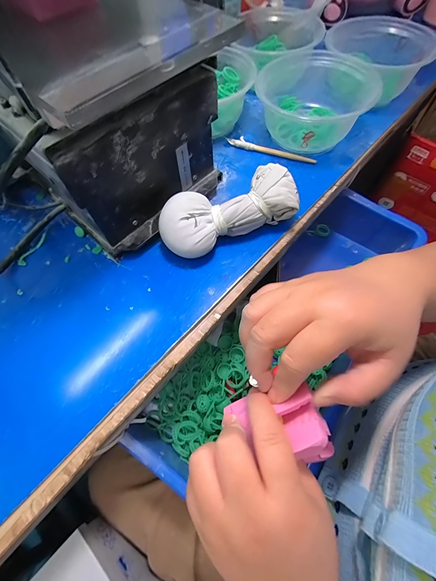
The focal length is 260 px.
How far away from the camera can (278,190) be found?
25.0 centimetres

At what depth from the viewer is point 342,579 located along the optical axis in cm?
20.5

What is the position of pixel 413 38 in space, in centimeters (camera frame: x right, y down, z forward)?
(26.9, -34.6, 35.8)

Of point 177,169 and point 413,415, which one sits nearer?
point 413,415

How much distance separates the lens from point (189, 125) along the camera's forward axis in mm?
233

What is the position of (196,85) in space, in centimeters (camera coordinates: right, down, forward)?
(-1.8, -16.9, 21.4)

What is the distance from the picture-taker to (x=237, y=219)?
0.824ft

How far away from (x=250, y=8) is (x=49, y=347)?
57.0 cm

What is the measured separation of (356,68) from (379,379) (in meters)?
0.358

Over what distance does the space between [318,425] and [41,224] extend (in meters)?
0.318

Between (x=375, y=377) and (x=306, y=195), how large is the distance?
0.714 ft

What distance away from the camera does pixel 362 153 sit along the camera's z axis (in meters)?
0.325

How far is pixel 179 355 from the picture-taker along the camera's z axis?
231 millimetres

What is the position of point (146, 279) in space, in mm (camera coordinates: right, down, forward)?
(-72, -11, 262)

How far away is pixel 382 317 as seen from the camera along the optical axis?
14.7 cm

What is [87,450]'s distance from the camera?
20.0 centimetres

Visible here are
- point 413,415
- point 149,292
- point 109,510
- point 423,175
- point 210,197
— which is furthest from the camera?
point 423,175

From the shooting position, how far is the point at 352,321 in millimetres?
146

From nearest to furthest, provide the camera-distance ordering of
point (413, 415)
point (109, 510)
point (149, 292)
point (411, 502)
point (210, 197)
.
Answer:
point (411, 502) < point (413, 415) < point (149, 292) < point (210, 197) < point (109, 510)

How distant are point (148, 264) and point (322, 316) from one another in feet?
0.595

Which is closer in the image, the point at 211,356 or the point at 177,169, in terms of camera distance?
the point at 177,169

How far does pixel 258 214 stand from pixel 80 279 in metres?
0.189

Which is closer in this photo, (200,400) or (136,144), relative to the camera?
(136,144)
